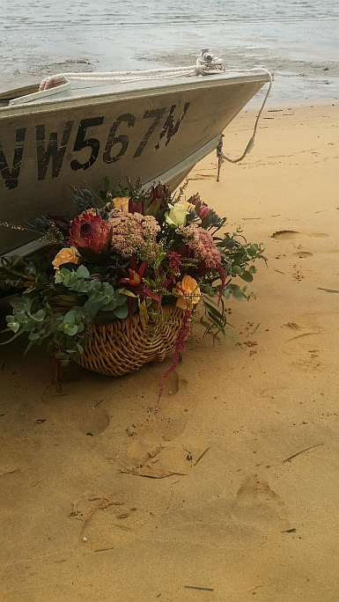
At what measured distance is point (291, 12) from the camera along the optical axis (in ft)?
73.4

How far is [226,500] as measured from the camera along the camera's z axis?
6.26 ft

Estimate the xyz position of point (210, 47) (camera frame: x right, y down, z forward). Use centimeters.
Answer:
(89, -557, 1317)

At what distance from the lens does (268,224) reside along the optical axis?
13.3ft

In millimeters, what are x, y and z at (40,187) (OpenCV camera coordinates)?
(-512, -455, 2395)

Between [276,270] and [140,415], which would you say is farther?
[276,270]

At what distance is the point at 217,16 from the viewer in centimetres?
2034

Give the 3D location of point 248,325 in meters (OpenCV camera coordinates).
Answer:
(0.38, 0.12, 2.86)

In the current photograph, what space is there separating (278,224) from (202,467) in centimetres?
237

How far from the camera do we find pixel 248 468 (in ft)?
6.62

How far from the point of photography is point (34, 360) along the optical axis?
2.62 metres

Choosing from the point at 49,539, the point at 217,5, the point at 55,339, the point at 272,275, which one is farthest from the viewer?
the point at 217,5

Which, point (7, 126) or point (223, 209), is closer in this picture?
point (7, 126)

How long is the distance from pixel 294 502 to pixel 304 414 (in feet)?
1.42

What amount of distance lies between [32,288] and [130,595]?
45.7 inches

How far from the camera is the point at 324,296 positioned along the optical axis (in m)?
3.08

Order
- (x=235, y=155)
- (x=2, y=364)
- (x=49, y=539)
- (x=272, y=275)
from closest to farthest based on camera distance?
(x=49, y=539), (x=2, y=364), (x=272, y=275), (x=235, y=155)

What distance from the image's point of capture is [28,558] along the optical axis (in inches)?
68.2

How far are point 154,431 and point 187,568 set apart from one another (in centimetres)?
57

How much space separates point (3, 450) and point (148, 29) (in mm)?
16539

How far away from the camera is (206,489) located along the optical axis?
195cm

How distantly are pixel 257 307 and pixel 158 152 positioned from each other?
0.91 m

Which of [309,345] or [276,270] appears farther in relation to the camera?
[276,270]
